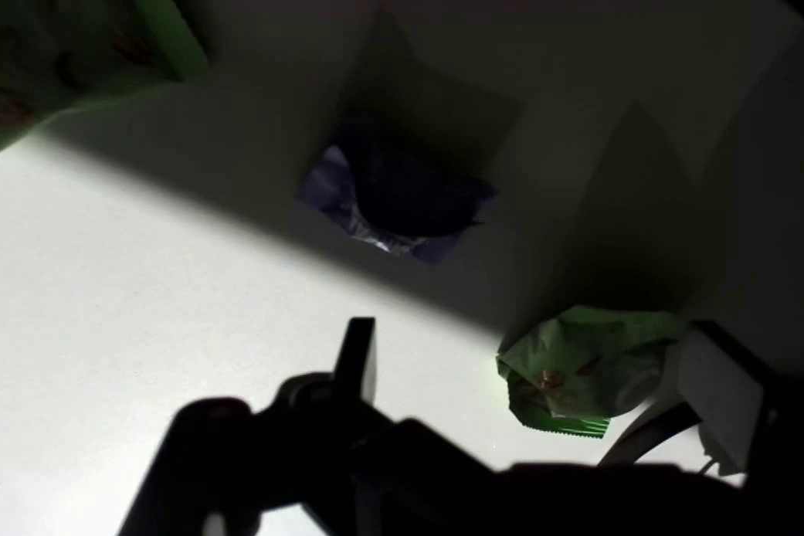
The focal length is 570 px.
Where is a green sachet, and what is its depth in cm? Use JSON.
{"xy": [580, 369], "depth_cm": 24.8}
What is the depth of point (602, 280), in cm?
26.4
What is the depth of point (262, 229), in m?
0.231
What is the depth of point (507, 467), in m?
0.327
